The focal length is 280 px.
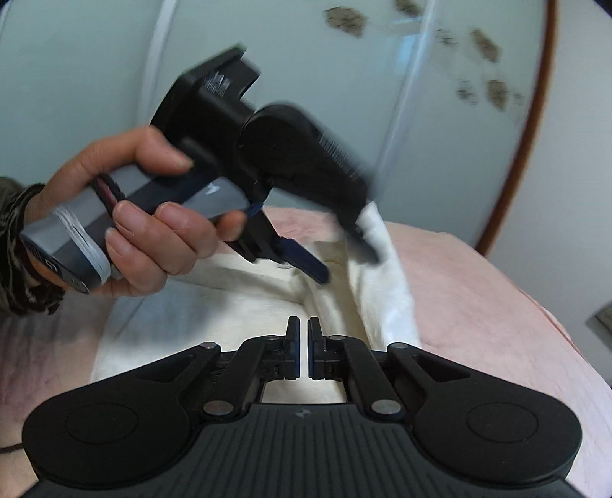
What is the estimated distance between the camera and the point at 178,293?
0.246 meters

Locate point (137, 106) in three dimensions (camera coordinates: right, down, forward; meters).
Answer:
(-0.463, -0.416, 0.598)

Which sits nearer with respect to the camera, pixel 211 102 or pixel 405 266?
pixel 211 102

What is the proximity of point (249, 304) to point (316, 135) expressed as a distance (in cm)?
16.8

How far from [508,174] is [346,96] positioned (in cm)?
103.6

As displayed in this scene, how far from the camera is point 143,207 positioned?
140 mm

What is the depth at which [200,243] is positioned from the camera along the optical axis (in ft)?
0.510

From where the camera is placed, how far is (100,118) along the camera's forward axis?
1.853 feet

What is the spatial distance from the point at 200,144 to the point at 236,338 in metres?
0.152

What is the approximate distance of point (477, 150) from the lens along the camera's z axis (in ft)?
3.529

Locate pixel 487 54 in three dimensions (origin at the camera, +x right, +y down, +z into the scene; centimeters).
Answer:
(78.1, -88.0, 80.9)

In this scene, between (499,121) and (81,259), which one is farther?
(499,121)

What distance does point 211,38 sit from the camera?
0.574 metres

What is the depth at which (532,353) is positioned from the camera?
0.343 m

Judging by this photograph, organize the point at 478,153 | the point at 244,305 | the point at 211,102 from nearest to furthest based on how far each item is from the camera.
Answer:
the point at 211,102, the point at 244,305, the point at 478,153

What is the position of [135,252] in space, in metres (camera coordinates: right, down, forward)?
(-0.092, -0.004, 0.133)

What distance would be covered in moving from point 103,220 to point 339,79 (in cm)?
84.6

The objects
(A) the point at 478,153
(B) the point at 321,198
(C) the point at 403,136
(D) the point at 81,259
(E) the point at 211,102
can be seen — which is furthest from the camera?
(A) the point at 478,153

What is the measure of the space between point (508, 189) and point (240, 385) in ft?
5.343

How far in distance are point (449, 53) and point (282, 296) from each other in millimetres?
1113

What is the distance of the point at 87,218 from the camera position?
0.121m

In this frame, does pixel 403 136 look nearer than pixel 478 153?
Yes

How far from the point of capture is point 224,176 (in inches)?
7.36
